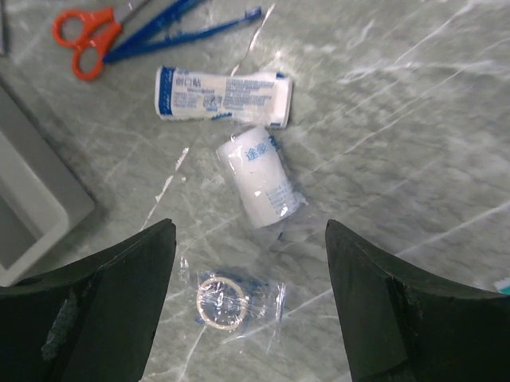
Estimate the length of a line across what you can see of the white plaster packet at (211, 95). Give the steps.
Physical size ≈ 8.5 cm
Edges: (155, 91), (290, 101)
Size in pixels = √((290 - 155)² + (101 - 91)²) = 135 px
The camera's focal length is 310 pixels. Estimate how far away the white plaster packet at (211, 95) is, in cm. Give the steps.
Depth = focal length × physical size / size in pixels = 310 × 8.5 / 135 = 19.5 cm
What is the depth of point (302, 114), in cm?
19.2
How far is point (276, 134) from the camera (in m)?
0.197
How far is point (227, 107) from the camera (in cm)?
18.7
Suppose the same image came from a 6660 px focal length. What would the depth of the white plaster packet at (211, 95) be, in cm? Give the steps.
Depth = focal length × physical size / size in pixels = 6660 × 8.5 / 135 = 419.3 cm
